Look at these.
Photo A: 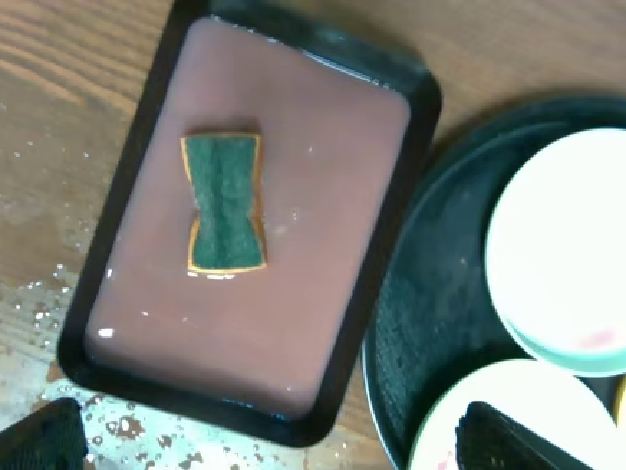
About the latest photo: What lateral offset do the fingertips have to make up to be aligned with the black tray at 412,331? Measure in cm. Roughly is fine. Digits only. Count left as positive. -11
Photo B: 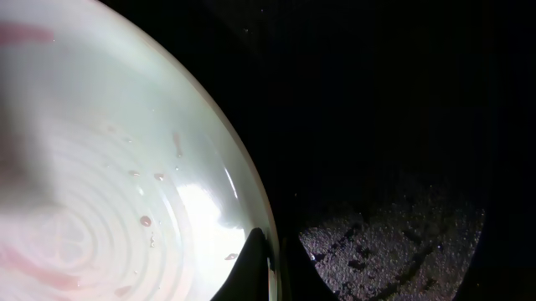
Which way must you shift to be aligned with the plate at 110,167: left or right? left
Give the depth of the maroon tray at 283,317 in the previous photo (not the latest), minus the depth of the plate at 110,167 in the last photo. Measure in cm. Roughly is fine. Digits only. 24
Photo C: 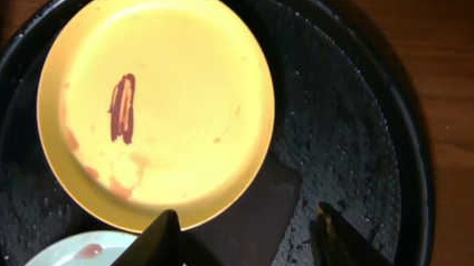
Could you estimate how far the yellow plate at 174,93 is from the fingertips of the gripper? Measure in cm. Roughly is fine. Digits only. 19
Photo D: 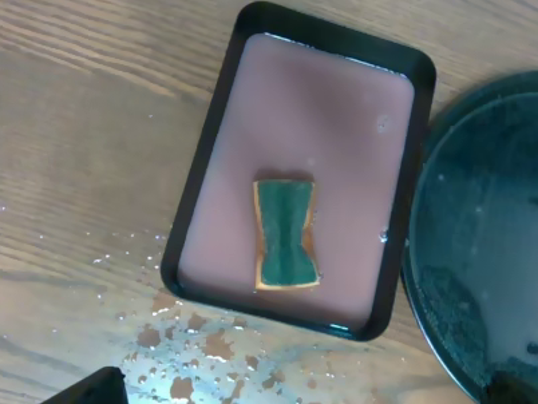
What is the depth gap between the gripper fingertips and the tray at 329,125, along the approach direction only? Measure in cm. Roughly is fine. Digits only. 34
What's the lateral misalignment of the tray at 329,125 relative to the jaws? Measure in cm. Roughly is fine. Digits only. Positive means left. -2
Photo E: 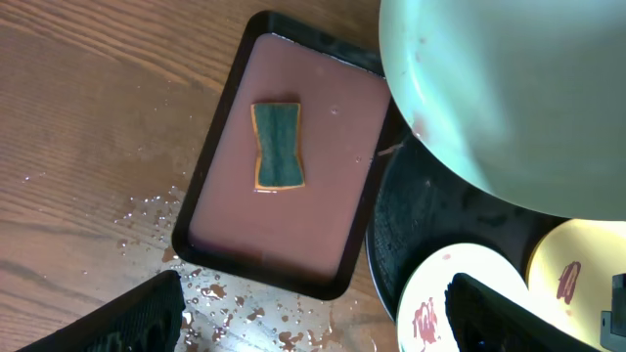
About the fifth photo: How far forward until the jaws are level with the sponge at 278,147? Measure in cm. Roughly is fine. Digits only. 26
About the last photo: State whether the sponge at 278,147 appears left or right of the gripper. left
